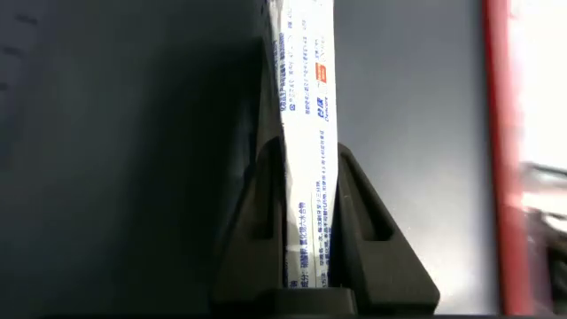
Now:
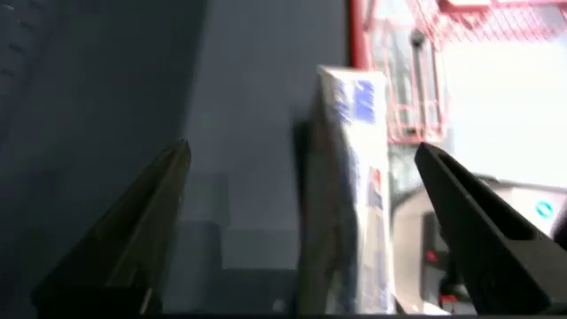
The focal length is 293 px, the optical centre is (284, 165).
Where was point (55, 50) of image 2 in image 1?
out of view
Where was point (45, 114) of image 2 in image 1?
[44, 85]
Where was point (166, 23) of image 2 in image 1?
out of view
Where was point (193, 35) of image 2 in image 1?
out of view
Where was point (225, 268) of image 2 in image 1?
out of view
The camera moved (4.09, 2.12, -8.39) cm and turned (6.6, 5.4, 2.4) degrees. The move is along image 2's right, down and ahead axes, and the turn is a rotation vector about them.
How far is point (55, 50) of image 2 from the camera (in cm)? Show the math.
In image 1: out of view, so can't triangulate
Depth by eye ≈ 28.0 cm
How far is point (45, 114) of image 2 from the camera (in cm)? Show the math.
In image 1: (44, 85)
Lens distortion: small
Without the rotation = (44, 85) rotated by (-6.6, -5.4, -2.4) degrees = (-2, 126)
Parallax in x = -2 - 45 = -47 px
Pixels from centre = -2 - 284 = -286 px
Depth = (focal length * move right - pixels from centre * move ahead) / parallax = (293 * 4.09 - (-286) * (-8.39)) / (-47) = (1198.37 - 2399.54) / (-47) = -1201.17 / (-47) = 25.6 cm
